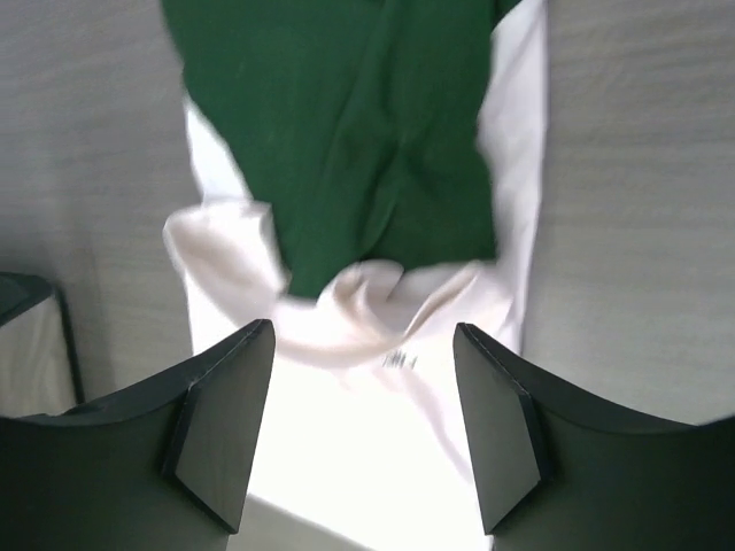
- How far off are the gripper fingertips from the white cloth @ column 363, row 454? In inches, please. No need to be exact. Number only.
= 8
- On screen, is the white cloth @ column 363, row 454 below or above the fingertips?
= below
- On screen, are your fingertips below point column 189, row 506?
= no
